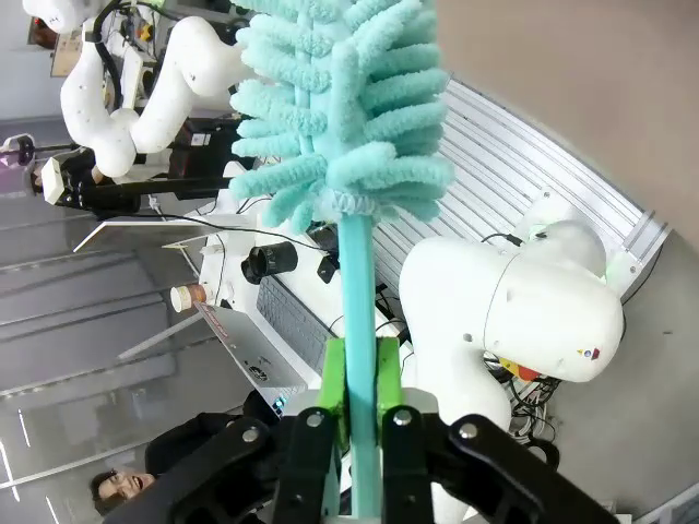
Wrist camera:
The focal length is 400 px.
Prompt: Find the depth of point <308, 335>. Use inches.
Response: 40.1

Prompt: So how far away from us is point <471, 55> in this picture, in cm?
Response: 56.8

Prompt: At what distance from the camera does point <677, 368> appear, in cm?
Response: 102.9

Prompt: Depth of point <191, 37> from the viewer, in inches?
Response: 28.4

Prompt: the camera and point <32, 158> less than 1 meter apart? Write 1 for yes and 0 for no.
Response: 0

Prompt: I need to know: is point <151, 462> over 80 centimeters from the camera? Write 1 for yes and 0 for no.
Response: 1

